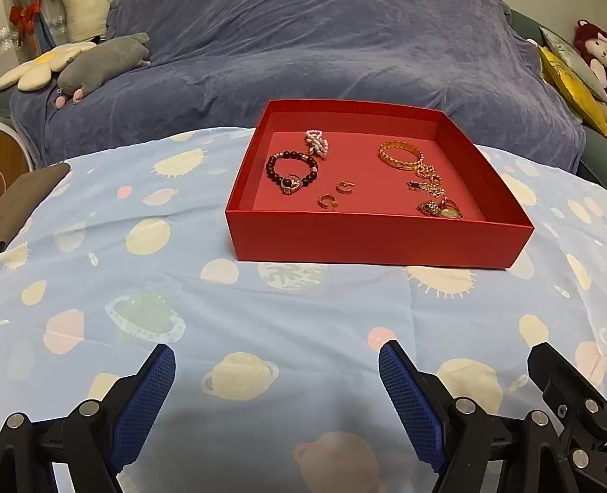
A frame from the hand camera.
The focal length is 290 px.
Operator: Ranking point (399, 357) and point (195, 394) by distance from the camera, which comes out farther? Reply in plain English.
Robot: It would be point (195, 394).
Operator: Estimate depth: the red tray at (370, 238). In inches, please. Reply in plain English.
Robot: 7.9 in from the camera.
Operator: which one is more distant point (108, 235) or point (53, 316)
Reply in plain English.
Robot: Point (108, 235) is further.
